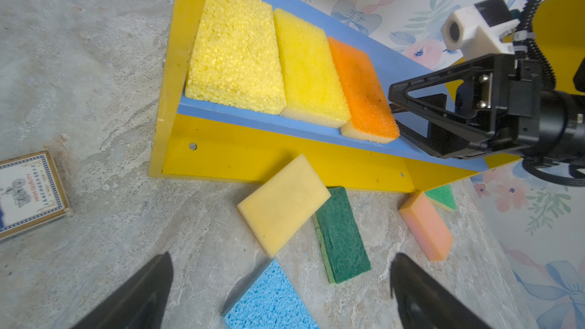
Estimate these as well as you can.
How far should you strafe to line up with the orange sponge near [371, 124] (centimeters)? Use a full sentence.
The lateral shift required before the jaws line up with the orange sponge near [371, 124] is 9.4 cm right.
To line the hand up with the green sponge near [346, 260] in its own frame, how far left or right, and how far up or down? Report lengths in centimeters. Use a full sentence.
The alignment correction needed for the green sponge near [346, 260] in the tool frame is 9.3 cm right and 19.8 cm down.
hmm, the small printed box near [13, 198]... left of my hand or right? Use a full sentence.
In the photo, the small printed box near [13, 198] is found to the left of the gripper.
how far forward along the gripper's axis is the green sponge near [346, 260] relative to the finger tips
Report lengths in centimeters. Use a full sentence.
The approach depth from the fingertips to the green sponge near [346, 260] is about 14.6 cm.
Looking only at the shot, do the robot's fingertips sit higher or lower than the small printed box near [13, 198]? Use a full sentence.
In the shot, the robot's fingertips appear lower than the small printed box near [13, 198].
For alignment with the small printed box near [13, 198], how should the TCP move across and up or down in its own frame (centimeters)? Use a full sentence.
To line the gripper up with the small printed box near [13, 198] in its own frame, it should move 21.6 cm left and 3.8 cm down.
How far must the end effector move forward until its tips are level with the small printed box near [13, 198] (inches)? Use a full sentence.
Moving straight along its axis, the tool tip reaches the level of the small printed box near [13, 198] after 3.4 in.
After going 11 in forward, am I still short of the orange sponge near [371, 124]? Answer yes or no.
No.
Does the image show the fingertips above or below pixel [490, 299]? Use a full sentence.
In the image, the fingertips are above pixel [490, 299].
